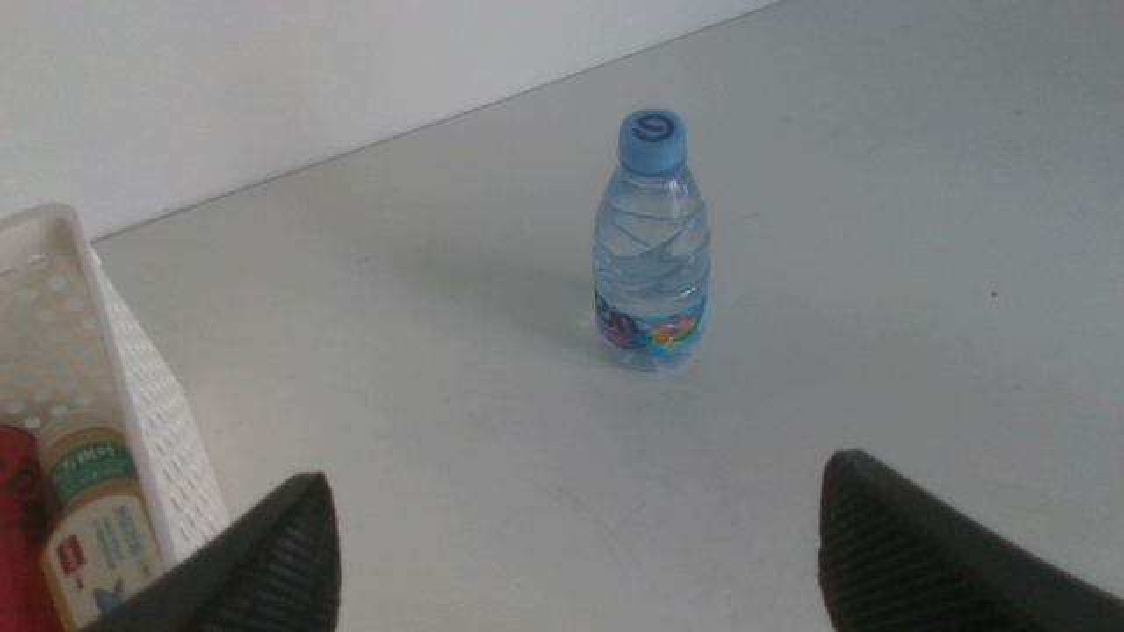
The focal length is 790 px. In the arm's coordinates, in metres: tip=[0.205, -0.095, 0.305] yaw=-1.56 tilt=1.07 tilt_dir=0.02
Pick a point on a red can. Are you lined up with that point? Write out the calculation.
Red can: pixel (18, 502)
Spot straight below the gripper: below the picture
Gap right in the picture: about -0.287 m
Gap up in the picture: about 0.138 m
Picture right, in the arm's axes = (cos(yaw), sin(yaw)) = (cos(-1.56), sin(-1.56)) = (0.011, -1.000)
Picture up, in the arm's axes = (-sin(yaw), cos(yaw)) = (1.000, 0.011)
Move = gap right * picture right + gap up * picture up = -0.287 * (0.011, -1.000) + 0.138 * (1.000, 0.011) = (0.135, 0.289) m
Goal = tip + move = (0.205, -0.095) + (0.135, 0.289) = (0.340, 0.194) m
Length of the move = sqrt(0.135^2 + 0.289^2) = 0.319 m
Lined up (within 0.02 m)? 0.319 >= 0.02, so no
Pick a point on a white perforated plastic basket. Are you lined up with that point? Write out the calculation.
White perforated plastic basket: pixel (79, 359)
Spot straight below the gripper: below the picture
Gap right in the picture: about -0.271 m
Gap up in the picture: about 0.212 m
Picture right, in the arm's axes = (cos(yaw), sin(yaw)) = (cos(-1.56), sin(-1.56)) = (0.011, -1.000)
Picture up, in the arm's axes = (-sin(yaw), cos(yaw)) = (1.000, 0.011)
Move = gap right * picture right + gap up * picture up = -0.271 * (0.011, -1.000) + 0.212 * (1.000, 0.011) = (0.209, 0.273) m
Goal = tip + move = (0.205, -0.095) + (0.209, 0.273) = (0.414, 0.178) m
Length of the move = sqrt(0.209^2 + 0.273^2) = 0.344 m
Lined up (within 0.02 m)? 0.344 >= 0.02, so no
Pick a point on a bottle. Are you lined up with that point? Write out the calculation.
Bottle: pixel (650, 230)
Spot straight below the gripper: below the picture
Gap right in the picture: about 0.034 m
Gap up in the picture: about 0.226 m
Picture right, in the arm's axes = (cos(yaw), sin(yaw)) = (cos(-1.56), sin(-1.56)) = (0.011, -1.000)
Picture up, in the arm's axes = (-sin(yaw), cos(yaw)) = (1.000, 0.011)
Move = gap right * picture right + gap up * picture up = 0.034 * (0.011, -1.000) + 0.226 * (1.000, 0.011) = (0.226, -0.032) m
Goal = tip + move = (0.205, -0.095) + (0.226, -0.032) = (0.431, -0.127) m
Length of the move = sqrt(0.226^2 + (-0.032)^2) = 0.228 m
Lined up (within 0.02 m)? 0.228 >= 0.02, so no
